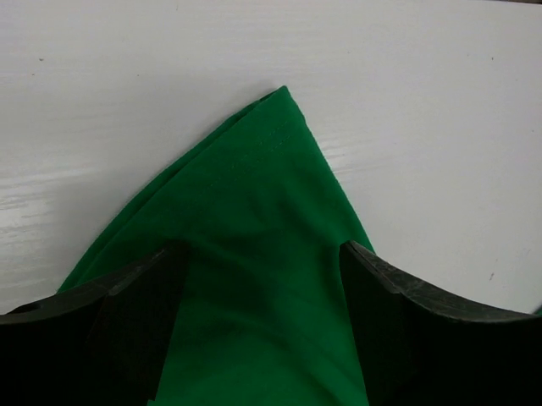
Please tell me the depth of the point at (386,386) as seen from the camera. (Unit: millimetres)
88 mm

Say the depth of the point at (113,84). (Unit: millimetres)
136 mm

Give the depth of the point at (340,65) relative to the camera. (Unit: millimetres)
177 mm

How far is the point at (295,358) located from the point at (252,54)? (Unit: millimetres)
155 mm

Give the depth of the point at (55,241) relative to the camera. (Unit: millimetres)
132 mm

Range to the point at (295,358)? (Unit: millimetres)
175 mm

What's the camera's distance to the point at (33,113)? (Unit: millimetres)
126 mm

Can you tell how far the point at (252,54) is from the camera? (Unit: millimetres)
158 mm

